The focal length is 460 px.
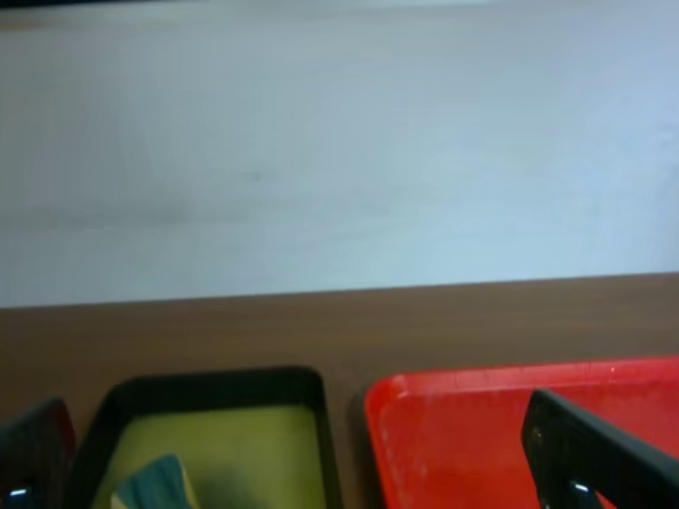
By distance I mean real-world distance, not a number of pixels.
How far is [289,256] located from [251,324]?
114mm

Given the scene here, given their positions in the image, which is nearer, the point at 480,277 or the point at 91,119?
the point at 91,119

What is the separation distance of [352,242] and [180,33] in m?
0.338

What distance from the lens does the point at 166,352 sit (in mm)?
510

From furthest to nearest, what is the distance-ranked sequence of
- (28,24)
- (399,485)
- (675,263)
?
1. (675,263)
2. (28,24)
3. (399,485)

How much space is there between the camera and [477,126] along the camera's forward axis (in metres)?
0.598

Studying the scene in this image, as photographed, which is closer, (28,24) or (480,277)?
(28,24)

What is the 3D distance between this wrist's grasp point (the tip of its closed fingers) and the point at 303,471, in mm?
288

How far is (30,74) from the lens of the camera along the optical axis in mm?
520

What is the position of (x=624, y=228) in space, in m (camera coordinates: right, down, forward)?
(0.395, -0.036, 0.670)

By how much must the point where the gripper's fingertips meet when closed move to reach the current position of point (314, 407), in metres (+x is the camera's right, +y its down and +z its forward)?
(-0.014, 0.103, 0.314)

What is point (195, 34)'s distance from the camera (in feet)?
1.726

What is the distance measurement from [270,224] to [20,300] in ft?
1.239

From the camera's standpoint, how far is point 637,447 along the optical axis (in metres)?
0.073

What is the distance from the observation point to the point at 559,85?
1.938 ft

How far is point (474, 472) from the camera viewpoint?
1.156ft

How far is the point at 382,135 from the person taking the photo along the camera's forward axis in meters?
0.589

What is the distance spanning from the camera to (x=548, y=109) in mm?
600

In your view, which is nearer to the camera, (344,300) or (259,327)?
(259,327)

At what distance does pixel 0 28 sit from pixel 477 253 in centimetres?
66.4

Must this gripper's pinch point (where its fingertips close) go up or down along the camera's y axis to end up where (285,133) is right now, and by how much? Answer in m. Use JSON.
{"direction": "up", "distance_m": 0.186}

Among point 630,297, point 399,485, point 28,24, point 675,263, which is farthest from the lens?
point 675,263

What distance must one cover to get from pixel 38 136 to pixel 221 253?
27.2 cm

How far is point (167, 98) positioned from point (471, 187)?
0.406m

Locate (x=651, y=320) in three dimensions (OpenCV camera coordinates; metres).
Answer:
(0.366, 0.078, 0.569)

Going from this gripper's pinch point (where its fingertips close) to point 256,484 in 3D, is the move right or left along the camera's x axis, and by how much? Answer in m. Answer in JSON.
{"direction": "left", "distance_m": 0.053}

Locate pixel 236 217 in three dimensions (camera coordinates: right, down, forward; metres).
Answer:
(-0.138, -0.050, 0.606)
